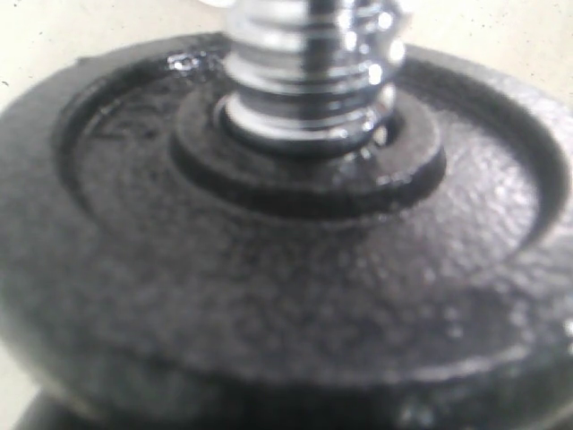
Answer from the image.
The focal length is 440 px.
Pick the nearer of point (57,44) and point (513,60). Going with point (513,60).
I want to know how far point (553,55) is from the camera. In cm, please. Roughly 25.1 cm from the viewpoint.
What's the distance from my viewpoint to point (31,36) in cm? The camera is 31.1 cm from point (31,36).
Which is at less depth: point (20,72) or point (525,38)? The nearer one is point (525,38).
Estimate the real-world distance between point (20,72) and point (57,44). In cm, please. 3.3 cm or so.
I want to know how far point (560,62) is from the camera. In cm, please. Roughly 25.0 cm.
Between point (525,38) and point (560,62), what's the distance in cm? I'd say 2.3 cm.
